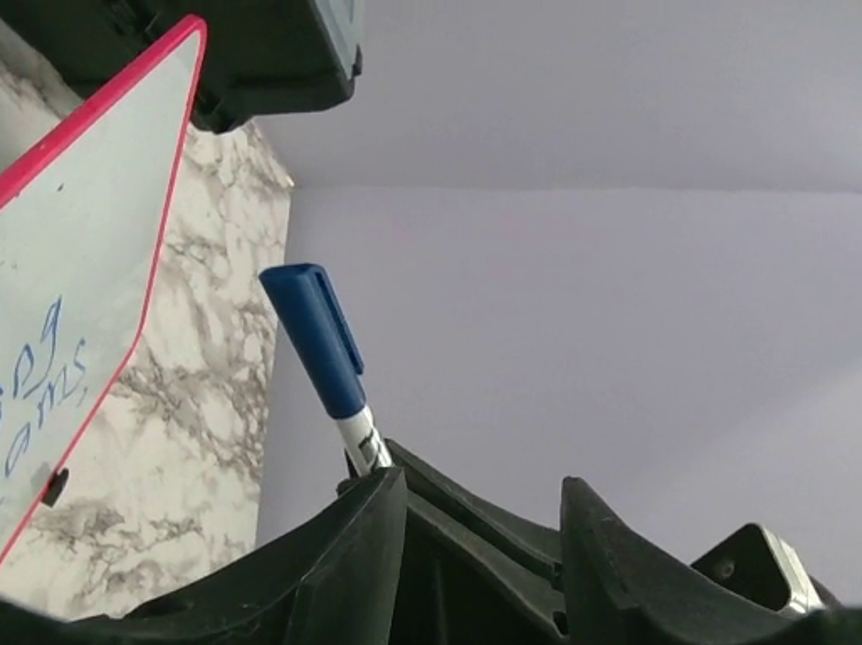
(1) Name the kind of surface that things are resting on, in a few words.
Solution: A white and grey marble-patterned surface
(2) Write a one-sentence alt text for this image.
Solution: A black gripper holds a blue-capped marker near a pink-edged whiteboard with blue handwriting.
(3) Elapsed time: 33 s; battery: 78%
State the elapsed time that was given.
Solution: 33 seconds
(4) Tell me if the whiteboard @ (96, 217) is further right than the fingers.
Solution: no
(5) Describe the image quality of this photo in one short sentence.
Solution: The picture is a little soft and grainy, but the main objects are easy to make out.
